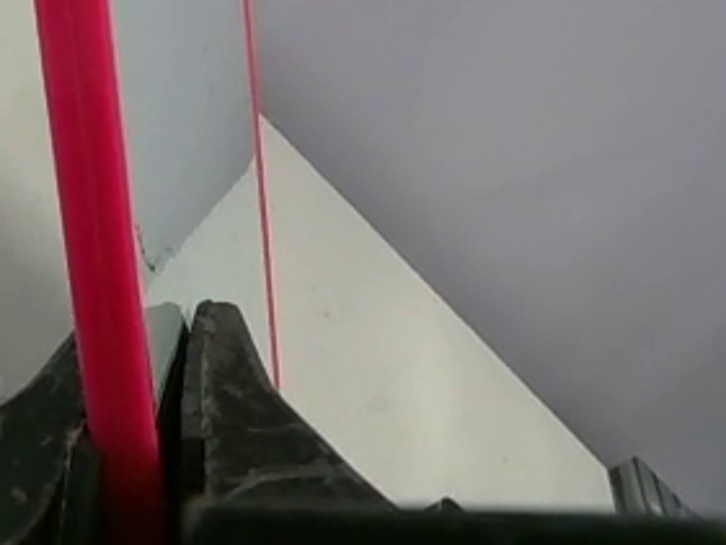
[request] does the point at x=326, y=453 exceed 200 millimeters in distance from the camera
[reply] Nope
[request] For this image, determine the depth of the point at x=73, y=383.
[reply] 103 millimeters
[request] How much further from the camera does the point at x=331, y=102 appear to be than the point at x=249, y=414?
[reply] 745 millimeters
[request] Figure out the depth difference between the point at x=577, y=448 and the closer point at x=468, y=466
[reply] 197 millimeters
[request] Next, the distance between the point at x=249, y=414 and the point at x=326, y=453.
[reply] 11 millimeters
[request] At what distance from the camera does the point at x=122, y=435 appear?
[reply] 89 millimeters
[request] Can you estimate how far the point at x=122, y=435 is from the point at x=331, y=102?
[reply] 769 millimeters
